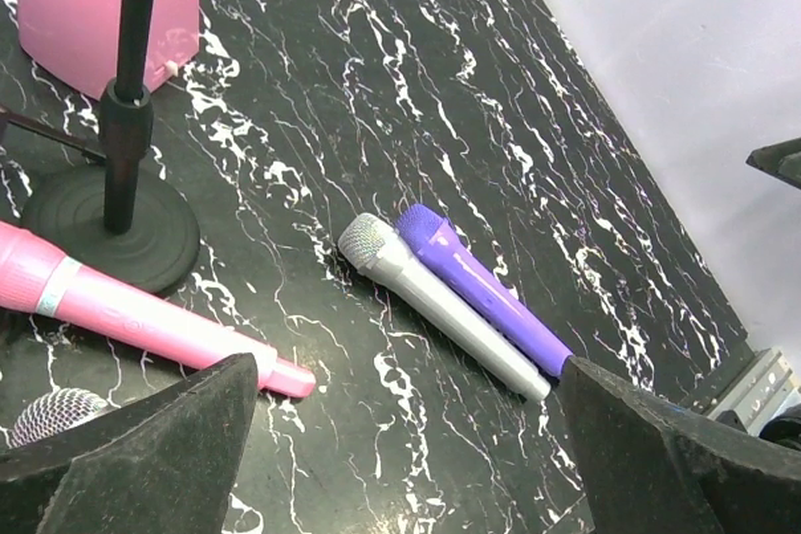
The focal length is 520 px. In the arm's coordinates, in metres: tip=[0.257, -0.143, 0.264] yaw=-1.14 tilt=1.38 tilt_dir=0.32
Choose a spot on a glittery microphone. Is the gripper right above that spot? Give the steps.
Glittery microphone: pixel (66, 408)
Where the gripper would land: (224, 480)
Error right in the picture: about -0.096 m
Error up in the picture: about 0.022 m
Picture right, in the arm's axes = (cos(yaw), sin(yaw)) = (cos(-1.14), sin(-1.14)) = (0.418, -0.909)
Picture up, in the arm's axes = (-sin(yaw), cos(yaw)) = (0.909, 0.418)
Move = error right * picture right + error up * picture up = -0.096 * (0.418, -0.909) + 0.022 * (0.909, 0.418) = (-0.020, 0.096) m
New position = tip + move = (0.257, -0.143) + (-0.020, 0.096) = (0.237, -0.047) m
Distance to move = sqrt((-0.020)^2 + 0.096^2) = 0.098 m
Lined up (within 0.02 m)? 0.098 >= 0.02, so no
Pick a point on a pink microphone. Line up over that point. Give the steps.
Pink microphone: pixel (45, 282)
Where the gripper would land: (224, 480)
Error right in the picture: about -0.124 m
Error up in the picture: about 0.090 m
Picture right, in the arm's axes = (cos(yaw), sin(yaw)) = (cos(-1.14), sin(-1.14)) = (0.418, -0.909)
Picture up, in the arm's axes = (-sin(yaw), cos(yaw)) = (0.909, 0.418)
Move = error right * picture right + error up * picture up = -0.124 * (0.418, -0.909) + 0.090 * (0.909, 0.418) = (0.030, 0.150) m
New position = tip + move = (0.257, -0.143) + (0.030, 0.150) = (0.287, 0.007) m
Distance to move = sqrt(0.030^2 + 0.150^2) = 0.153 m
Already lined up (within 0.02 m)? 0.153 >= 0.02, so no
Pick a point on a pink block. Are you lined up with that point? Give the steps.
Pink block: pixel (66, 17)
Where the gripper would land: (224, 480)
Error right in the picture: about -0.164 m
Error up in the picture: about 0.276 m
Picture right, in the arm's axes = (cos(yaw), sin(yaw)) = (cos(-1.14), sin(-1.14)) = (0.418, -0.909)
Picture up, in the arm's axes = (-sin(yaw), cos(yaw)) = (0.909, 0.418)
Move = error right * picture right + error up * picture up = -0.164 * (0.418, -0.909) + 0.276 * (0.909, 0.418) = (0.182, 0.264) m
New position = tip + move = (0.257, -0.143) + (0.182, 0.264) = (0.439, 0.121) m
Distance to move = sqrt(0.182^2 + 0.264^2) = 0.321 m
Lined up (within 0.02 m)? 0.321 >= 0.02, so no
